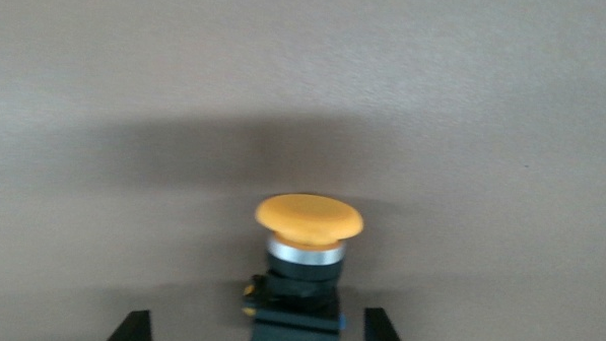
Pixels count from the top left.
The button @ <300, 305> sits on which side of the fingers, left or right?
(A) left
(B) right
B
